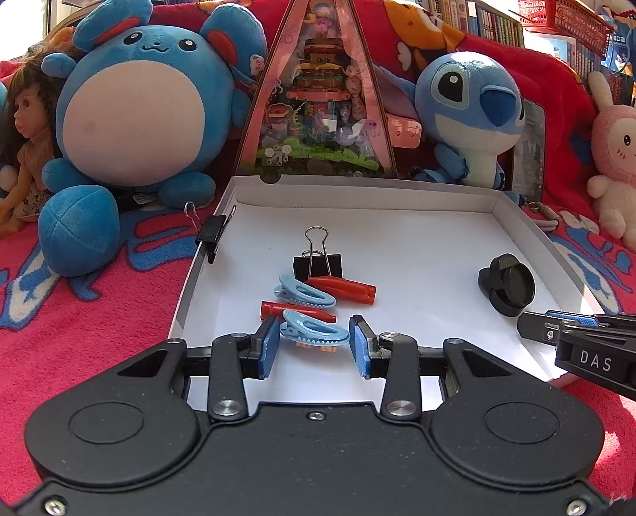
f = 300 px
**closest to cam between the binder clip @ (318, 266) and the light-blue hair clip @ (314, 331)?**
The light-blue hair clip

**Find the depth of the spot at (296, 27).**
21.1 centimeters

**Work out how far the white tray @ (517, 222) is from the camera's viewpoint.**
26.6 centimeters

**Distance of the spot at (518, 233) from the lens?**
26.3 centimeters

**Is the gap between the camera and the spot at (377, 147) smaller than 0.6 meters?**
Yes

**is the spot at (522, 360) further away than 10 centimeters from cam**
Yes

